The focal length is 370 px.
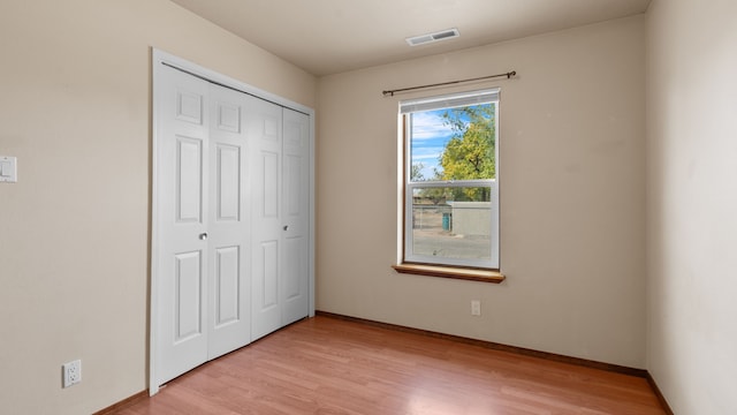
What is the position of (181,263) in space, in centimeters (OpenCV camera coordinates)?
(-130, 39, 257)

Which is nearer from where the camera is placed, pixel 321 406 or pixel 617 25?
pixel 321 406

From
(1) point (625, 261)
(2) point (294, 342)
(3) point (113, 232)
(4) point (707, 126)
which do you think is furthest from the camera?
(2) point (294, 342)

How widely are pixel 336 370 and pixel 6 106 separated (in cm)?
241

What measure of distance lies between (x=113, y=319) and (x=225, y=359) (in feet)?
3.12

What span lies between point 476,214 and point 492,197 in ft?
0.68

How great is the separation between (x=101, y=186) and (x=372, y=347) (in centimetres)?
226

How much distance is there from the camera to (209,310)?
2793mm

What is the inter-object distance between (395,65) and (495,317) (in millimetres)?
2458

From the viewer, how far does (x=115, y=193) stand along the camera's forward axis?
7.13ft

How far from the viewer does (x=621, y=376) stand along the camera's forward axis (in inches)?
103

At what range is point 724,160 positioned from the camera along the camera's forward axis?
1.50m

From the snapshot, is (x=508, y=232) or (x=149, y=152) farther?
(x=508, y=232)

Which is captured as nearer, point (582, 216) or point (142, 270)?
point (142, 270)

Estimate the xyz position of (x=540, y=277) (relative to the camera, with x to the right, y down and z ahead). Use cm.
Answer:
(137, 55, 294)

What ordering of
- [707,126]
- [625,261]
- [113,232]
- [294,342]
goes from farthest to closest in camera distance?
1. [294,342]
2. [625,261]
3. [113,232]
4. [707,126]

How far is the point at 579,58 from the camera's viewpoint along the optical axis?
9.17 feet

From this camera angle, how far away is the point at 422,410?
2.18 meters

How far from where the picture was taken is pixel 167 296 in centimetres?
248

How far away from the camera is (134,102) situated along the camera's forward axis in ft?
7.43

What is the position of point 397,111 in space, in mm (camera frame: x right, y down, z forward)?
(280, -916, 3527)

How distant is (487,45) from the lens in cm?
312

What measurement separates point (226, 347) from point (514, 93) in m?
3.08
